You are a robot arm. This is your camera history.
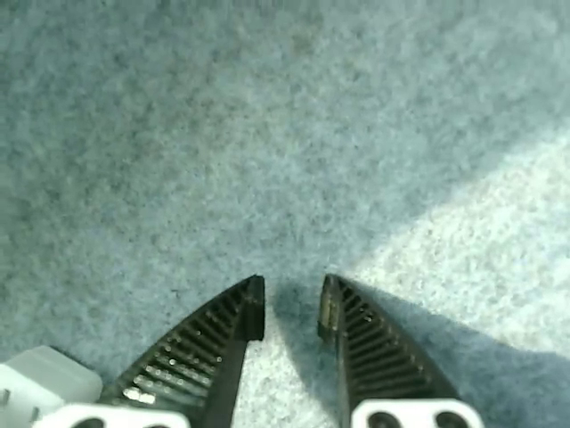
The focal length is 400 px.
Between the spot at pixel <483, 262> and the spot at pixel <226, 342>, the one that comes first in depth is the spot at pixel <226, 342>.
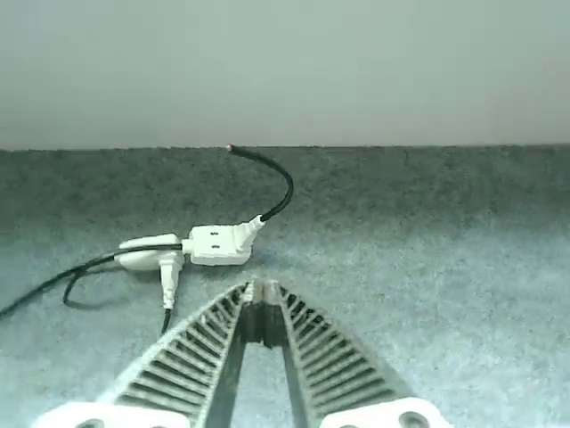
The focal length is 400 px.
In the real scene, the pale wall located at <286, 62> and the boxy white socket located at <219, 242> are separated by 0.161 metres, point to point.
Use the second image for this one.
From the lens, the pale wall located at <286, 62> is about 0.331 metres away.
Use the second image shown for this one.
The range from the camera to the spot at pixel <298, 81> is 0.348 metres.
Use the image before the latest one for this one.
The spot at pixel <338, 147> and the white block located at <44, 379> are 0.120 metres apart.
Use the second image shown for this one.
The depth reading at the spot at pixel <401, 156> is 0.413 metres.
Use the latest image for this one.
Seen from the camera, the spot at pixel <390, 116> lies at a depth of 0.385 metres.
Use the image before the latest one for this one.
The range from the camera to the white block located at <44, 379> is 0.130 metres.
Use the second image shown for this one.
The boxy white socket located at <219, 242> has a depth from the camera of 0.342 metres.
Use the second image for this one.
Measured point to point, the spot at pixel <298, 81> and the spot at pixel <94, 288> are 0.256 metres apart.
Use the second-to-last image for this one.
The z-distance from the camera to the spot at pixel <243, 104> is 0.127 metres.
